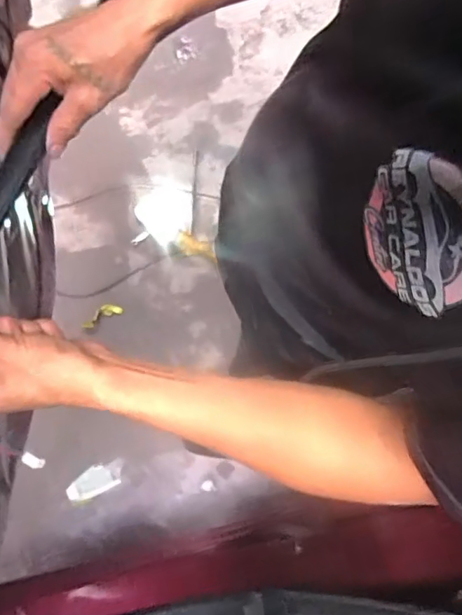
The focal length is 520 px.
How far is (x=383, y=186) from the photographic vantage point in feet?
0.90

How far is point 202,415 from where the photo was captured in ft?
1.31

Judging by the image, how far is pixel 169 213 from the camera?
4.918 ft

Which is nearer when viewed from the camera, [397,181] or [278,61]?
[397,181]

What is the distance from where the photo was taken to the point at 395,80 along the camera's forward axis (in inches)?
10.81

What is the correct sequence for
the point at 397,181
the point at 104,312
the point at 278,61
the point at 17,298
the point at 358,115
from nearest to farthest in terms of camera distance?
the point at 397,181
the point at 358,115
the point at 17,298
the point at 104,312
the point at 278,61

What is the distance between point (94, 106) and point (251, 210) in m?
0.15

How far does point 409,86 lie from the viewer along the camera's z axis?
10.46 inches

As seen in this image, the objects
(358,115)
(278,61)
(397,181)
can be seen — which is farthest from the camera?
(278,61)

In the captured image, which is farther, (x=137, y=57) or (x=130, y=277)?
(x=130, y=277)

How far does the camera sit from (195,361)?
1391mm

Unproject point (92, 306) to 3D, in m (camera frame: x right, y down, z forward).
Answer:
(-0.381, -0.003, 1.421)

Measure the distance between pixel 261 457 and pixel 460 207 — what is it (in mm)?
242

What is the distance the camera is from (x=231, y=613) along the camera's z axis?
2.942ft

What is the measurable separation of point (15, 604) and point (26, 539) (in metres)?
0.30

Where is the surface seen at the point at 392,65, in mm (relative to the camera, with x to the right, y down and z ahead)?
(84, -126, 274)

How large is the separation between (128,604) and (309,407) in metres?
0.86

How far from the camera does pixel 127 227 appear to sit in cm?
149.0

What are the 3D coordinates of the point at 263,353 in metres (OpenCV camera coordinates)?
(0.059, 0.083, 0.944)

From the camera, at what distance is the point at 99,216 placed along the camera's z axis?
149.0 cm

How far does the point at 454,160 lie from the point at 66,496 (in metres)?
1.33

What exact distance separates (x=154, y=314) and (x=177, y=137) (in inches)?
20.69

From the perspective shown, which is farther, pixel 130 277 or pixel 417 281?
pixel 130 277
